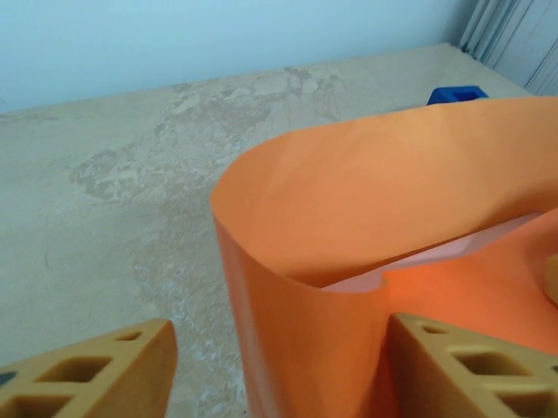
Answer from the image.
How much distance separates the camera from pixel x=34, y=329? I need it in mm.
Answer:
241 millimeters
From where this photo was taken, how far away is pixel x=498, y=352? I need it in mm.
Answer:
69 millimeters
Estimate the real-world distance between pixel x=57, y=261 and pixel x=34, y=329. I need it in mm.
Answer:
57 millimeters
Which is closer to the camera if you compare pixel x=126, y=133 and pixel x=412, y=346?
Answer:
pixel x=412, y=346
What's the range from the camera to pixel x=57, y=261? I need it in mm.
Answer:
278 millimeters
